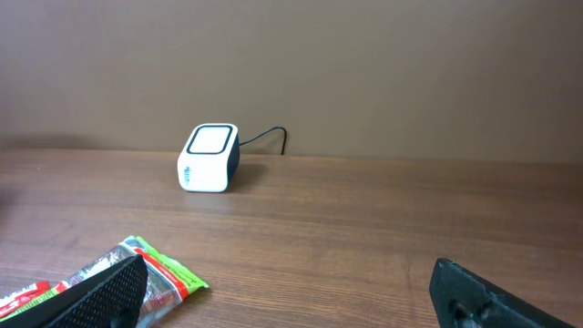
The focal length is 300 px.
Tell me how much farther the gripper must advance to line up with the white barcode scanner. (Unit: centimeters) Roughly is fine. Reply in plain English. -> Looking down the gripper's axis, the fingertips are behind the white barcode scanner by 39 cm.
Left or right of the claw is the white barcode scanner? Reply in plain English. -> Relative to the gripper, the white barcode scanner is on the left.
